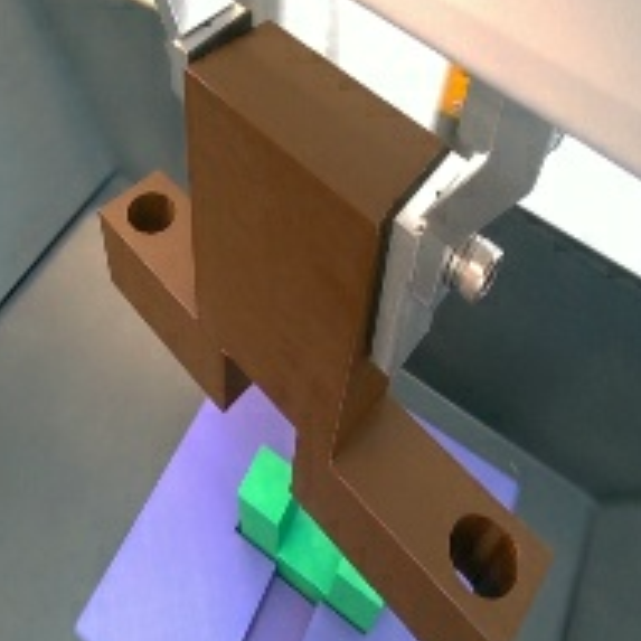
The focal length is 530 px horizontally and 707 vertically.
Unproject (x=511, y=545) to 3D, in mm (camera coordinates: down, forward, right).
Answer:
(48, 152, 54)

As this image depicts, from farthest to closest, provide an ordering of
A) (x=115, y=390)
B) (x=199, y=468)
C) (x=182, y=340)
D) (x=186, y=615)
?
1. (x=115, y=390)
2. (x=199, y=468)
3. (x=186, y=615)
4. (x=182, y=340)

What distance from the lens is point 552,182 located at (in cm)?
43.7

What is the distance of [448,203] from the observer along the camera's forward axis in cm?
10.6

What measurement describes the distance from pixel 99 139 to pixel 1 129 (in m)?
0.097

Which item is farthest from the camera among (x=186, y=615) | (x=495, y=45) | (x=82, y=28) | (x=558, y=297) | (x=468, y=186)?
(x=82, y=28)

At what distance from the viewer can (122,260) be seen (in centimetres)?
20.1

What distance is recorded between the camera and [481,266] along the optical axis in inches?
4.23

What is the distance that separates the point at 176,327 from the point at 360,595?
7.12 inches

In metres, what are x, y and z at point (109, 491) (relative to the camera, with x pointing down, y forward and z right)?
(0.107, 0.417, -0.176)

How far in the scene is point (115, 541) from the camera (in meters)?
0.400

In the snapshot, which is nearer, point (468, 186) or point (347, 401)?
point (468, 186)

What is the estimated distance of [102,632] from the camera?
1.055 ft

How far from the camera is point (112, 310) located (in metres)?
0.493

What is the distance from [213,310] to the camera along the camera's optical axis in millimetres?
165

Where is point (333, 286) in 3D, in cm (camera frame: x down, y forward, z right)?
(-0.6, 12.1, 0.3)

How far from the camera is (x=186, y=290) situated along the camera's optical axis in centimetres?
18.4

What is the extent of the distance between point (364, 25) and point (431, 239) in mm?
425

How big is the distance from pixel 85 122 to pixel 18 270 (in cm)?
14.1

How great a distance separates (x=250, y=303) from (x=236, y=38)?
0.052m

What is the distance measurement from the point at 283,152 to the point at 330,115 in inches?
0.58

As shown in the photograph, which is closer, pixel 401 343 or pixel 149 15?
pixel 401 343

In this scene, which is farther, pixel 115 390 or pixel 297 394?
pixel 115 390
